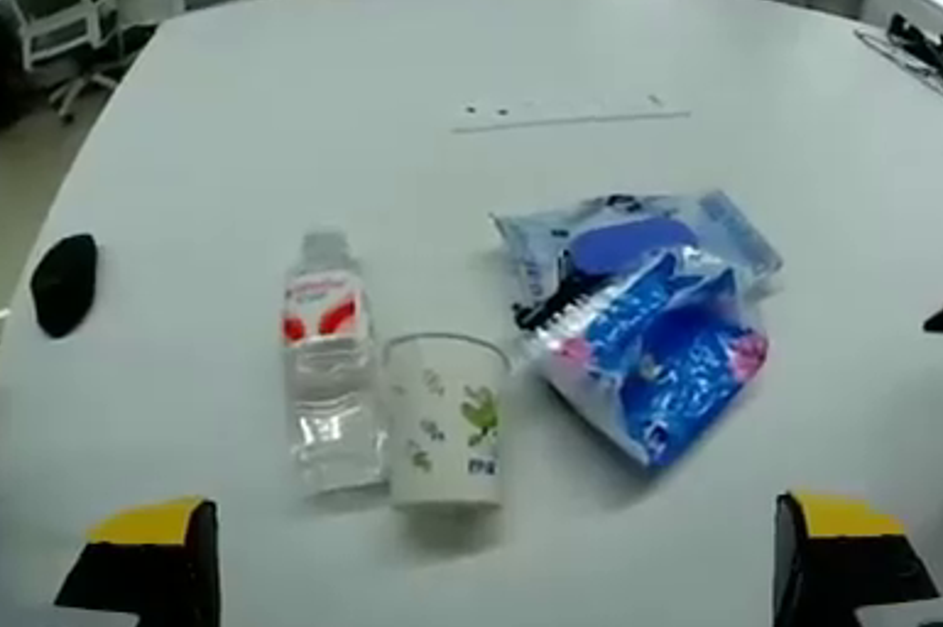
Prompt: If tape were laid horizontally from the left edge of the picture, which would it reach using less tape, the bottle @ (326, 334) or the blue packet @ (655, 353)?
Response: the bottle

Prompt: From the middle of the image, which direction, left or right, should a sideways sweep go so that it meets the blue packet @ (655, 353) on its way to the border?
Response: right

